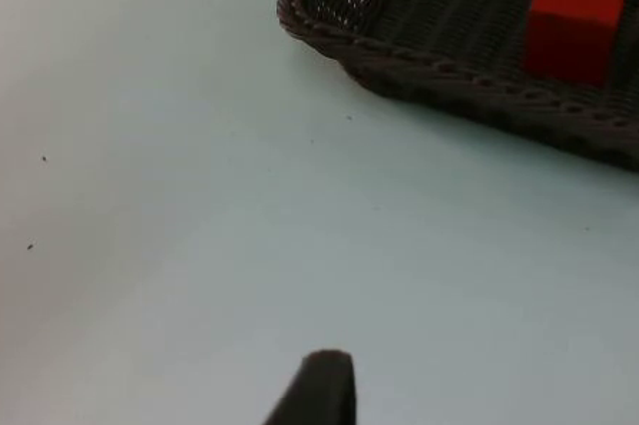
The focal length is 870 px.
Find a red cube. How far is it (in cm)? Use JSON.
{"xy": [576, 19], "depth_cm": 48.8}
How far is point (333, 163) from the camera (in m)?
0.51
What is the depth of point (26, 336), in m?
0.44
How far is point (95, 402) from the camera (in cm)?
41.5
